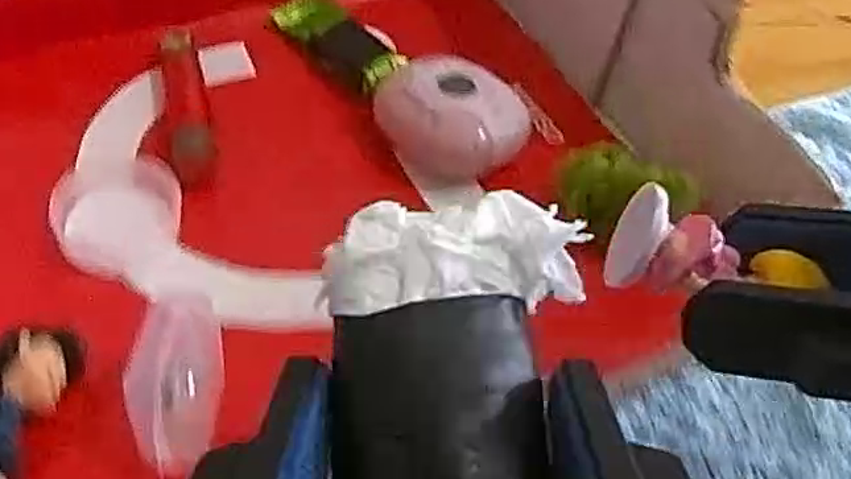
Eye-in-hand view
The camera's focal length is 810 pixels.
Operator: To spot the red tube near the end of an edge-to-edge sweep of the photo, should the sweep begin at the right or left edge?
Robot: right
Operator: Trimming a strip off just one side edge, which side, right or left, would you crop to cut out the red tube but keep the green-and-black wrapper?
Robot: left
